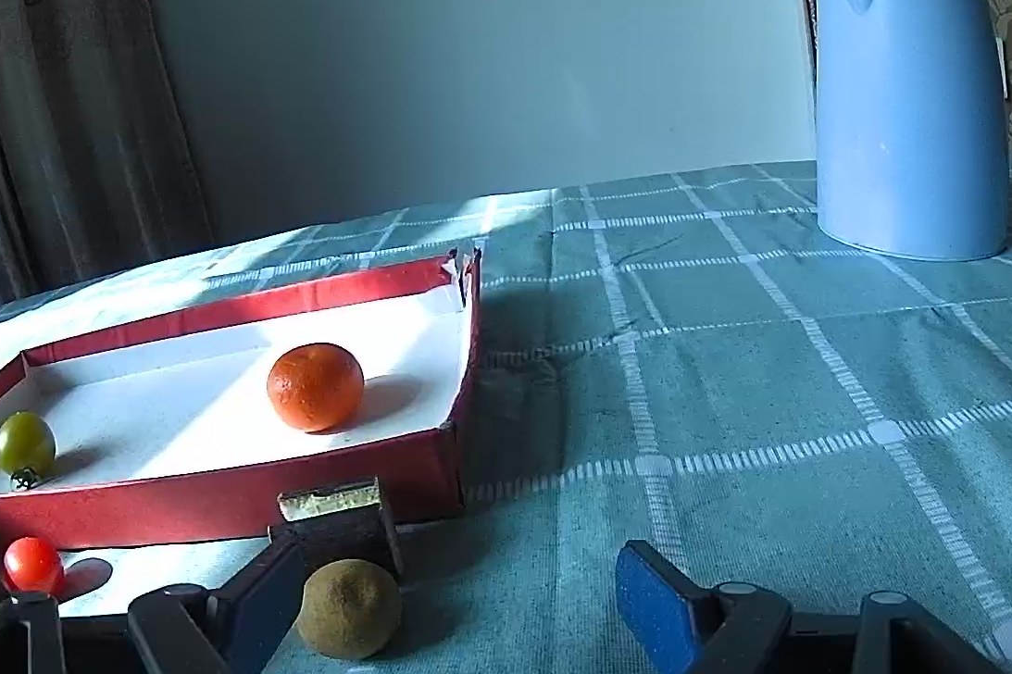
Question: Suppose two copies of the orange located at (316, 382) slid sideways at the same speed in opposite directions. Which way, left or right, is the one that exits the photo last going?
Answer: Right.

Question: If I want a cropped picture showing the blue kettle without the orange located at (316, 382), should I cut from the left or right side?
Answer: Left.

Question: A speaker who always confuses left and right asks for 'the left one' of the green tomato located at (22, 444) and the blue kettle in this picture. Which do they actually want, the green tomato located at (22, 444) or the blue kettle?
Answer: The blue kettle.

